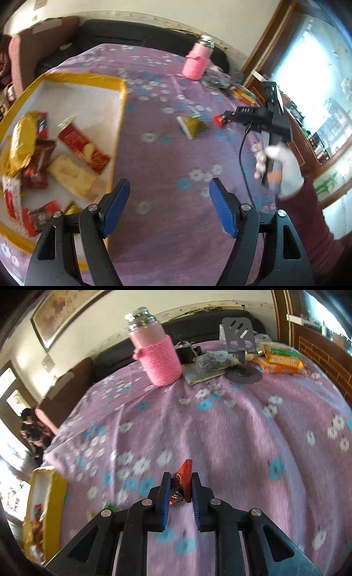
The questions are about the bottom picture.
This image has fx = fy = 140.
Query: Length of the straight line joining the grey phone stand seen at (241, 345) and the spot at (107, 402)? Answer in cm. Format: JSON
Result: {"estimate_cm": 36.9}
Query: What is the distance between the camera and the grey phone stand seen at (241, 345)? Answer in cm. Format: JSON
Result: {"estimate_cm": 18.5}
Query: Depth estimate for the pink knit-covered bottle seen at (157, 356), please. Answer in cm. Format: JSON
Result: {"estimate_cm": 22.5}
Query: is the small red candy packet seen at (184, 481) further away than 7 centimeters from cam
Format: JSON
Result: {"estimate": true}
